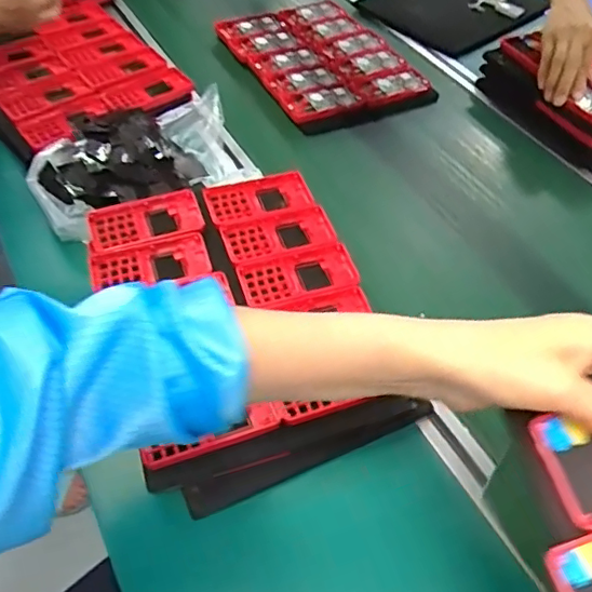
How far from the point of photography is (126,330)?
1.128 feet

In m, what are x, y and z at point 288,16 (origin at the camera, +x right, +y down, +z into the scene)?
(-0.012, -0.490, 1.064)

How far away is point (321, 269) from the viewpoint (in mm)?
650

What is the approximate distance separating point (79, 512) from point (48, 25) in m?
0.946

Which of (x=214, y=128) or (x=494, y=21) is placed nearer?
(x=214, y=128)

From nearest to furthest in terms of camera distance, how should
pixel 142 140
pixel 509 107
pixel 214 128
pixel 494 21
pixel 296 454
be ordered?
pixel 296 454
pixel 142 140
pixel 214 128
pixel 509 107
pixel 494 21

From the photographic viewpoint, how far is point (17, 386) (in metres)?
0.313

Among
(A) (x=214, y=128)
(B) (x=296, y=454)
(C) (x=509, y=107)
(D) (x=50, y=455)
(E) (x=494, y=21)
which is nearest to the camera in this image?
(D) (x=50, y=455)

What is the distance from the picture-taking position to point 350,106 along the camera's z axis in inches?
36.27

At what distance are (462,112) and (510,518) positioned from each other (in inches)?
25.99

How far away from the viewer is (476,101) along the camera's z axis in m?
0.971

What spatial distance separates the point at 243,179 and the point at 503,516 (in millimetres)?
476

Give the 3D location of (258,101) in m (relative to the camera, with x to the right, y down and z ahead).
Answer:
(-0.058, -0.303, 0.944)

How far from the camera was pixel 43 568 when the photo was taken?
1275 mm

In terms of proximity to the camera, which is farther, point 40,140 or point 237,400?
point 40,140

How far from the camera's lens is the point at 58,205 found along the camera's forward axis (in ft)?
2.349

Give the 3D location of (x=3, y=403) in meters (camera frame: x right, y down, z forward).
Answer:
(-0.150, 0.055, 0.311)

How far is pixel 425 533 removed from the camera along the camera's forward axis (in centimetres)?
57.9

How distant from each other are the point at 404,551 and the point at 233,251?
35.0cm

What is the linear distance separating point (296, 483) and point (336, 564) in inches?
3.46

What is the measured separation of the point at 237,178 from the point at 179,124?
5.49 inches

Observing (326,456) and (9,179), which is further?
(9,179)

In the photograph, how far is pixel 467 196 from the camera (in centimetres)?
87.6
